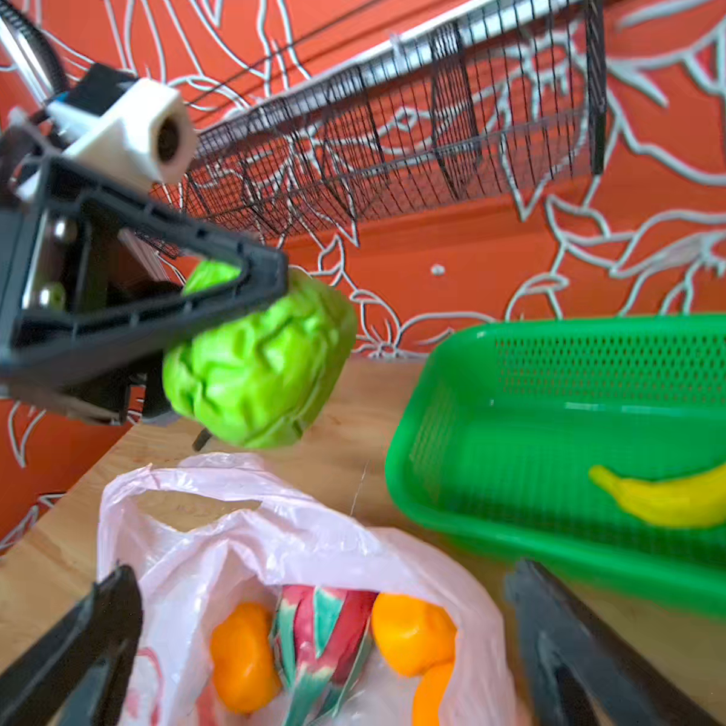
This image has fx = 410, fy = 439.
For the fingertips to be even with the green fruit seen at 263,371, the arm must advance 49 mm.
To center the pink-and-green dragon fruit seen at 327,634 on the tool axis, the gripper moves 2 mm to the right and 240 mm down.
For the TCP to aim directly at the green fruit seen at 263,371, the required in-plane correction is 18 mm to the left and 26 mm up.
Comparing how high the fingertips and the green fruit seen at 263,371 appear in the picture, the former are lower.
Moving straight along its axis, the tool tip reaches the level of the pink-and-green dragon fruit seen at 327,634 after 129 mm.
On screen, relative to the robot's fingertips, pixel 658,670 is lower.
